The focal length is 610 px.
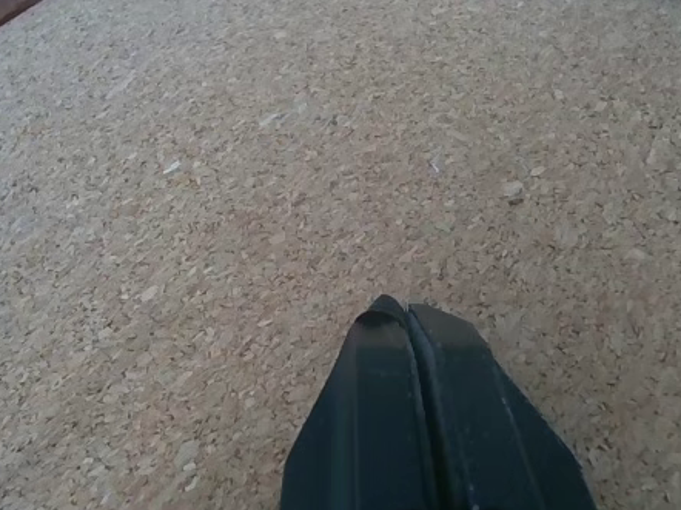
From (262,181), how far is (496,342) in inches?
2.52

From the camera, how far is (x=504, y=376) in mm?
79

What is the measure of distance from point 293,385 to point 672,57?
0.376ft

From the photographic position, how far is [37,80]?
0.18 metres

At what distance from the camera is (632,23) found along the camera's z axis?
0.488 ft

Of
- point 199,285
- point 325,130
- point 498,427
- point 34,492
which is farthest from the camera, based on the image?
point 325,130

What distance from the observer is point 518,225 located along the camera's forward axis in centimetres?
11.8

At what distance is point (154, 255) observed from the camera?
129 millimetres

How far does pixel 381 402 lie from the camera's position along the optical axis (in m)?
0.07

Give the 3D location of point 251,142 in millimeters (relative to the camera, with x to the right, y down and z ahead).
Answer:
(-21, -27, 146)

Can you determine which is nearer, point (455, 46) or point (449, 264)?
point (449, 264)

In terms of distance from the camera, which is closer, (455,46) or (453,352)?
(453,352)

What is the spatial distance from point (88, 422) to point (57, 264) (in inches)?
1.62

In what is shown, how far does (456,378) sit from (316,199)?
2.57 inches

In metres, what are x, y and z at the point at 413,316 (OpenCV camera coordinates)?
(0.011, 0.010, 0.093)

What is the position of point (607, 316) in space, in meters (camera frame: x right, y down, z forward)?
(0.046, 0.011, 0.103)

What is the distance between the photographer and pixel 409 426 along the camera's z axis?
0.223 feet

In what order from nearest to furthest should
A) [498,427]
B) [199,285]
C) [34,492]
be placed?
1. [498,427]
2. [34,492]
3. [199,285]

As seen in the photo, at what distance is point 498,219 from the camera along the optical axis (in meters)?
0.12

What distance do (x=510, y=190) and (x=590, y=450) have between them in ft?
0.18

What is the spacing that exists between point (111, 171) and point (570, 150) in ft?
0.35

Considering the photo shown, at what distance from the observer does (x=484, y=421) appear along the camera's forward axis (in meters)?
0.07

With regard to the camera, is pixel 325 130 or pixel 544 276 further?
pixel 325 130
